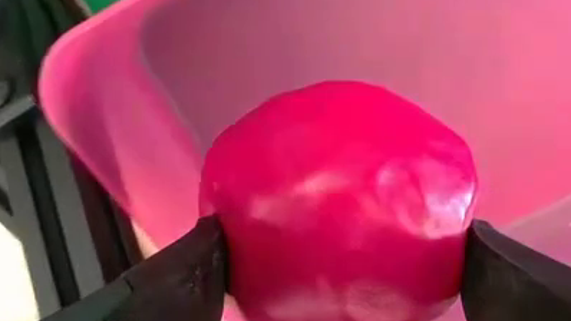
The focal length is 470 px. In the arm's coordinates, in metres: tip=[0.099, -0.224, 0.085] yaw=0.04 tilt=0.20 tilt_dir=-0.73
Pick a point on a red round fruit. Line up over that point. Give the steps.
Red round fruit: at (340, 232)
Spot straight below the gripper: (328, 238)
Gap right in the picture ≈ -0.002 m
Gap up in the picture ≈ 0.016 m
Picture right, in the arm's axes = (cos(yaw), sin(yaw)) = (cos(0.04), sin(0.04)) = (0.999, 0.040)
Picture up, in the arm's axes = (-sin(yaw), cos(yaw)) = (-0.040, 0.999)
Move = gap right · picture right + gap up · picture up = -0.002 · (0.999, 0.040) + 0.016 · (-0.040, 0.999) = (-0.003, 0.016) m
Target = tip + move = (0.099, -0.224) + (-0.003, 0.016) = (0.096, -0.208) m
Distance to move = √((-0.003)² + 0.016²) = 0.016 m
Already lined up (within 0.02 m)? 0.016 < 0.02, so yes
